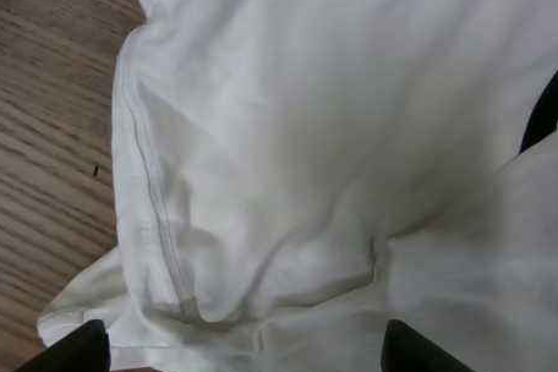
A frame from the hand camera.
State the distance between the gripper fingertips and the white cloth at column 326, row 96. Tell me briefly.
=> About 9.0cm.
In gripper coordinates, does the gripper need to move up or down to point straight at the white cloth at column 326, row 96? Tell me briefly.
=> The gripper should go up.
